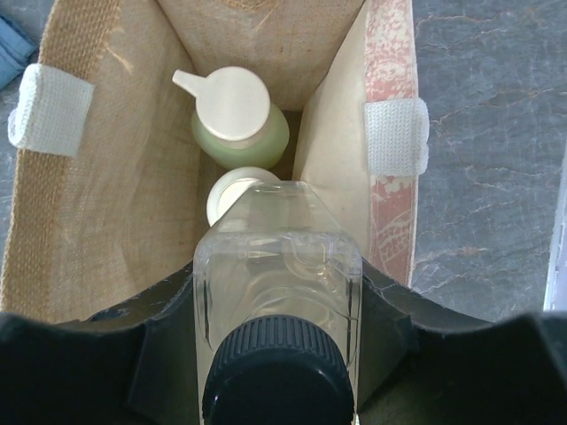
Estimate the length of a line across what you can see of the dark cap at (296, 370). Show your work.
Real size ≈ 3.3 cm
Endpoints: (210, 370), (346, 370)
Size in pixels = 346 - 210 = 136 px
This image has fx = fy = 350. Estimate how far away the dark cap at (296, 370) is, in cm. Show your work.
Depth = focal length · real size / size in pixels = 350 · 3.3 / 136 = 8.5 cm
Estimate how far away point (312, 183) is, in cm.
25.6
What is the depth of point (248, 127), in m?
0.224
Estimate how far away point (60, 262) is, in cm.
18.8
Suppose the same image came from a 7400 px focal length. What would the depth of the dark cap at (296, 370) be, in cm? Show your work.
Depth = focal length · real size / size in pixels = 7400 · 3.3 / 136 = 179.6 cm
